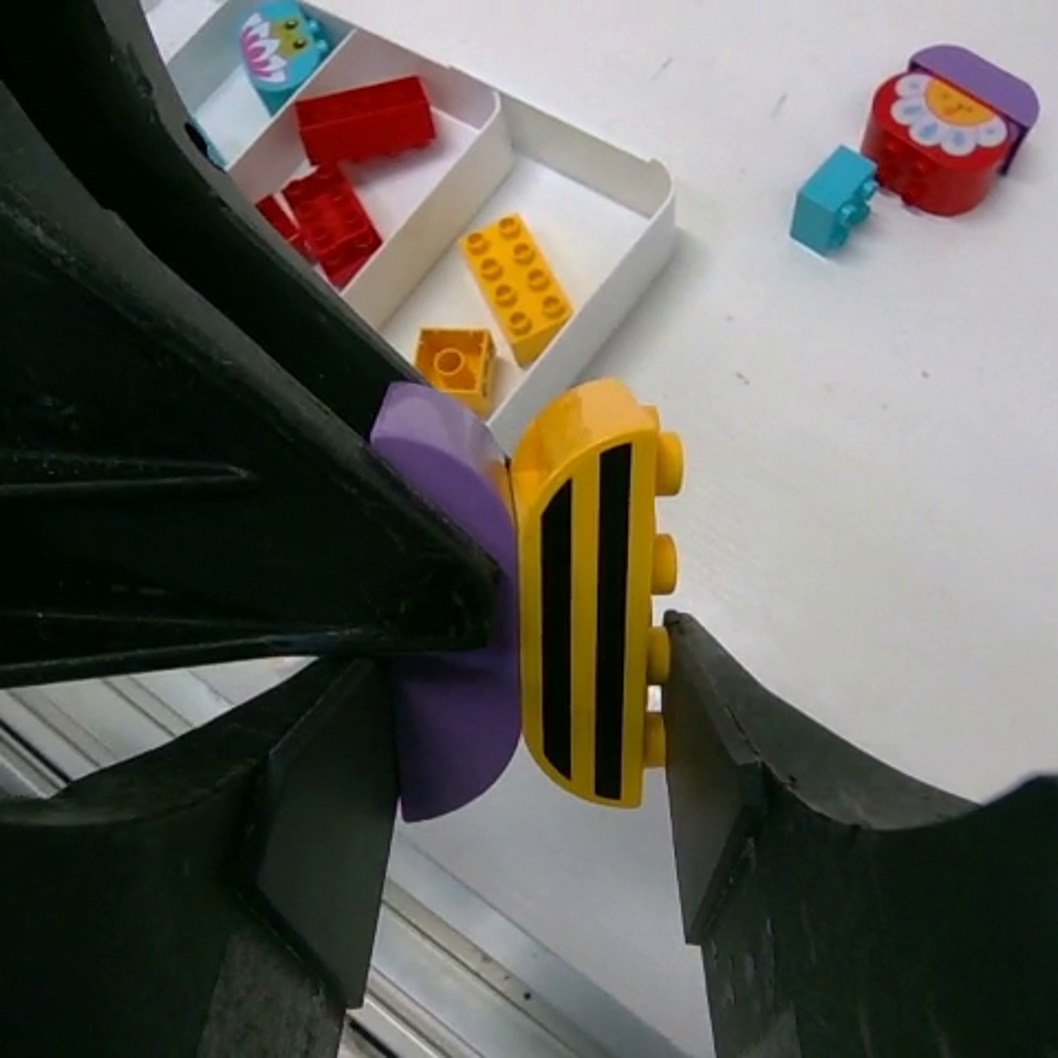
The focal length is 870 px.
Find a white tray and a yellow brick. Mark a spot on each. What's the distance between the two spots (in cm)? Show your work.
White tray: at (596, 203), depth ≈ 41.9 cm
Yellow brick: at (527, 298), depth ≈ 38.3 cm
Difference in the image plane ≈ 6.4 cm
Depth difference = 41.9 - 38.3 = 3.6 cm
Distance = √(difference in the image plane² + depth difference²) = √(6.4² + 3.6²) = 7.3 cm
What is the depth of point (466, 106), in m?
0.429
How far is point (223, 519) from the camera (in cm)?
10.7
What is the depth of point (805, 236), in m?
0.394
